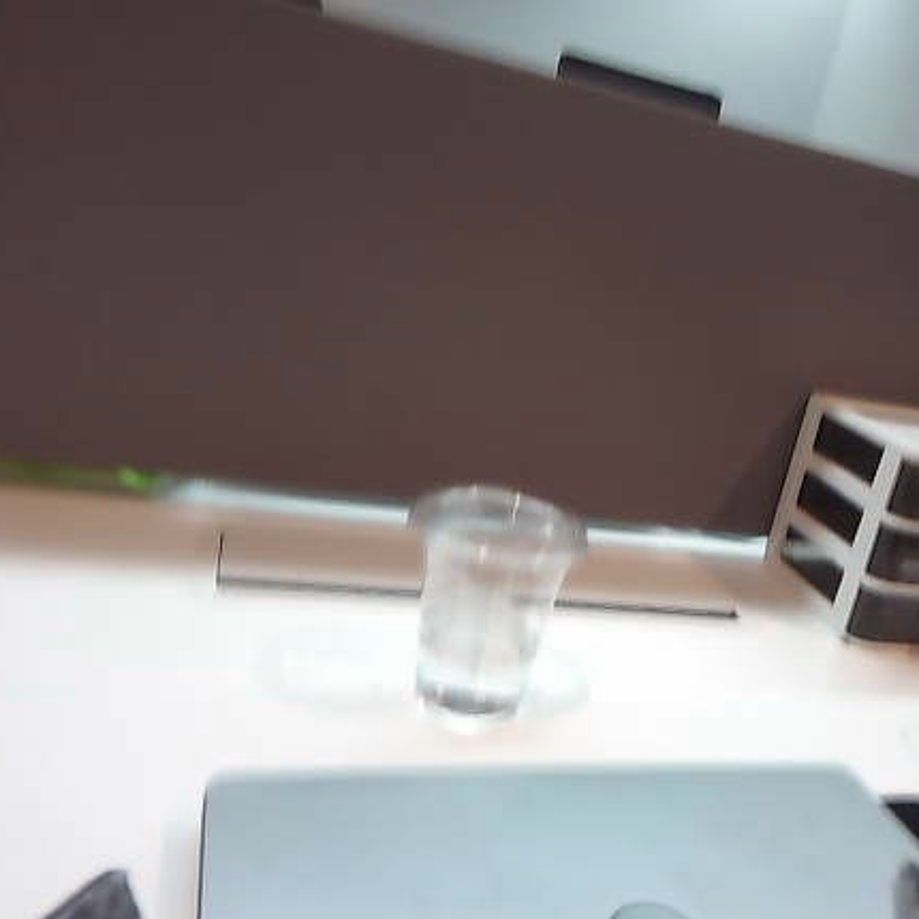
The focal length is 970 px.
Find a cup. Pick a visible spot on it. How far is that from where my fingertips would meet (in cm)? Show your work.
Where the fingertips would meet: pixel (511, 904), depth ~ 9.5 cm
Cup: pixel (488, 610), depth ~ 49.1 cm
Forward = object depth - fingertip depth = 49.1 - 9.5 = 39.6 cm
Right of the fingertips ~ -5.0 cm
Down from the fingertips ~ 1.0 cm
Total distance = sqrt(forward**2 + right**2 + down**2) = sqrt(39.6**2 + (-5.0)**2 + 1.0**2) = 39.9 cm
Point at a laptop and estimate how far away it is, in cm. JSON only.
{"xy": [546, 898], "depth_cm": 38.0}
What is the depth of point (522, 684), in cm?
53.1
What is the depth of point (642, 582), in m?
0.772
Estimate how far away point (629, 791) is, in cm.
46.0
